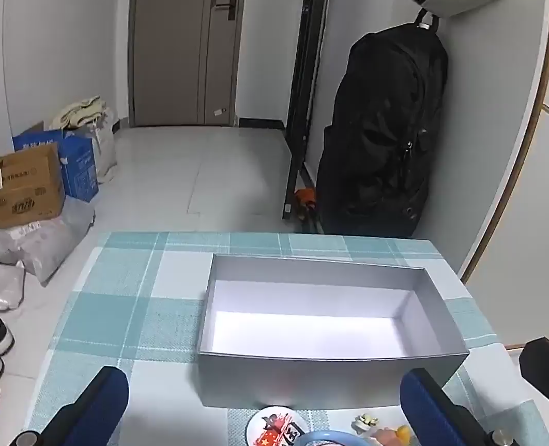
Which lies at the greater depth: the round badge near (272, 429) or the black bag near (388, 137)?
black bag
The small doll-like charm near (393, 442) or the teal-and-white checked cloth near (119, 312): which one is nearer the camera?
small doll-like charm
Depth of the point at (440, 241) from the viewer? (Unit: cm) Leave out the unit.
52.5
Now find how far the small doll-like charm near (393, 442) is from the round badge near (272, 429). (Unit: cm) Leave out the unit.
8.1
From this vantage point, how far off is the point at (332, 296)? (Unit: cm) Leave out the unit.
26.7
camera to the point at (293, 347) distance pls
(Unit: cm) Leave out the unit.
24.4
